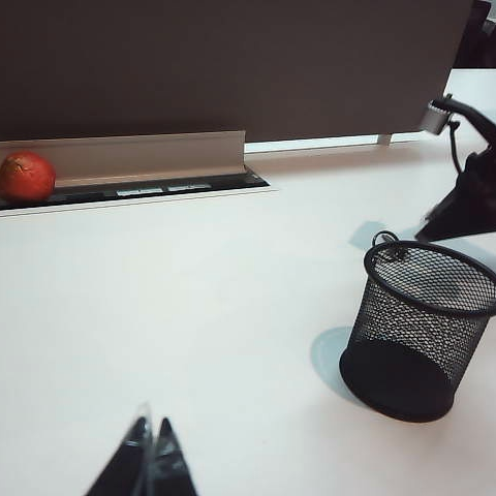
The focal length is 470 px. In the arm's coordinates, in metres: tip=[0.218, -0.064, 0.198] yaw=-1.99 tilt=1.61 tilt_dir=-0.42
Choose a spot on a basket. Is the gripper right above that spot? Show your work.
Basket: pixel (425, 315)
Going straight down, the gripper lands: below the picture
Error right in the picture ≈ 0.145 m
Error up in the picture ≈ 0.169 m
Picture right, in the arm's axes = (cos(yaw), sin(yaw)) = (cos(-1.99), sin(-1.99)) = (-0.407, -0.913)
Picture up, in the arm's axes = (-sin(yaw), cos(yaw)) = (0.913, -0.407)
Move = error right × picture right + error up × picture up = 0.145 × (-0.407, -0.913) + 0.169 × (0.913, -0.407) = (0.095, -0.201) m
Target = tip + move = (0.218, -0.064) + (0.095, -0.201) = (0.313, -0.265) m
Length of the move = √(0.095² + (-0.201)²) = 0.222 m
Lined up (within 0.02 m)? 0.222 ≥ 0.02, so no
